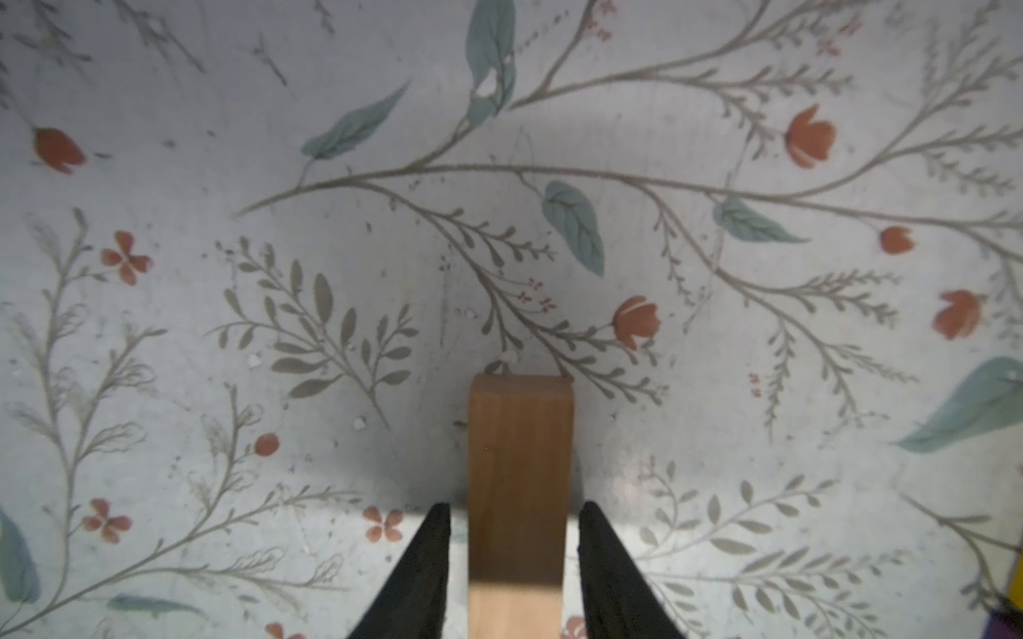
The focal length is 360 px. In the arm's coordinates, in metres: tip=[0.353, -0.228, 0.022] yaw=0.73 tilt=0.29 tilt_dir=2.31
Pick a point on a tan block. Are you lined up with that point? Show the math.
Tan block: at (517, 442)
Going straight down, the gripper lands at: (511, 520)
Gap right in the image ~ 0.002 m
Gap up in the image ~ 0.026 m
Image right, in the arm's axes = (cos(yaw), sin(yaw)) = (cos(0.73), sin(0.73)) = (0.745, 0.667)
Image up, in the arm's axes = (-sin(yaw), cos(yaw)) = (-0.667, 0.745)
Move = gap right * image right + gap up * image up = 0.002 * (0.745, 0.667) + 0.026 * (-0.667, 0.745) = (-0.016, 0.021) m
Target = tip + move = (0.353, -0.228) + (-0.016, 0.021) = (0.337, -0.207) m
Length of the move = sqrt((-0.016)**2 + 0.021**2) = 0.026 m
Lined up (within 0.02 m)? 0.026 >= 0.02, so no
